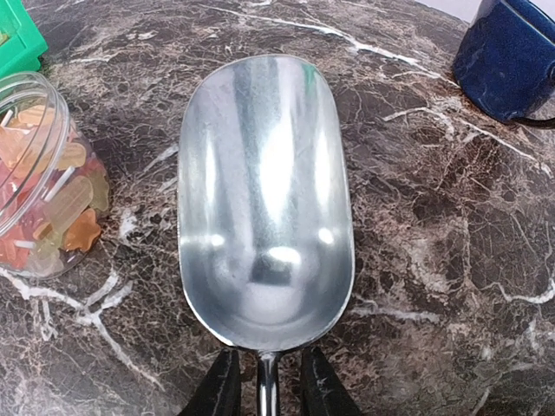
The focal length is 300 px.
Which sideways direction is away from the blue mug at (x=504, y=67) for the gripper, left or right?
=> left
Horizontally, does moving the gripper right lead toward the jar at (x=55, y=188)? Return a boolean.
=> False
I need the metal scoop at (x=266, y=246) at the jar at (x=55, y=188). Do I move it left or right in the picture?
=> left
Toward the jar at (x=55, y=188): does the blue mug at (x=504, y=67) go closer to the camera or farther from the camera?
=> closer
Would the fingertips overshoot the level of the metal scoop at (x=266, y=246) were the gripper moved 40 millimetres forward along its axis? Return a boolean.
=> True
